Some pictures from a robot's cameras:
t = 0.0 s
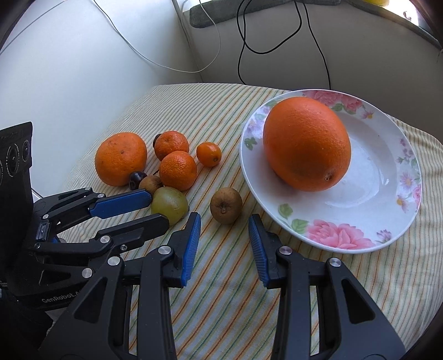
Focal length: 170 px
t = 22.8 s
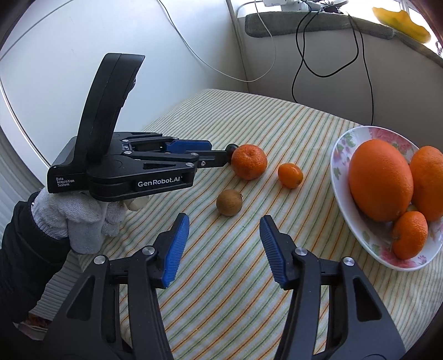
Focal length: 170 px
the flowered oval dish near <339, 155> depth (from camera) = 143 mm.
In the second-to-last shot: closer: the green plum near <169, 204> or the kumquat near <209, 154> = The green plum.
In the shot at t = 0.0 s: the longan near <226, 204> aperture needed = 26 mm.
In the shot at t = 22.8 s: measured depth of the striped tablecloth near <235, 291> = 115 mm.
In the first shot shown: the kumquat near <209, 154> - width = 26 mm.
